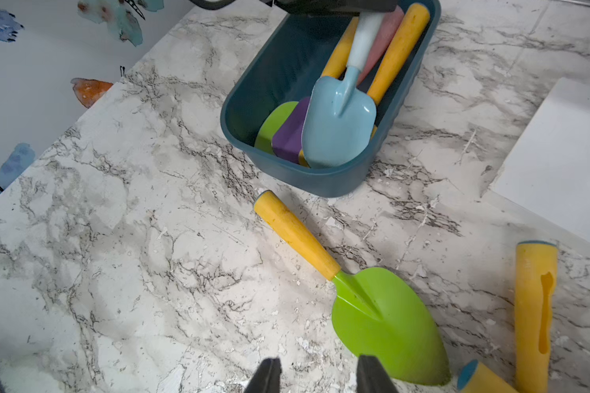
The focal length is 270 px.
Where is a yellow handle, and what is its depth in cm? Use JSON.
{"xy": [271, 208], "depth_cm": 24.9}
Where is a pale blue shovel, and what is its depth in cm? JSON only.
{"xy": [339, 121], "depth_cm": 26.2}
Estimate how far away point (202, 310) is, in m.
0.26
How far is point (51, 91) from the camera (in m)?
0.43
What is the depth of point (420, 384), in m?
0.20
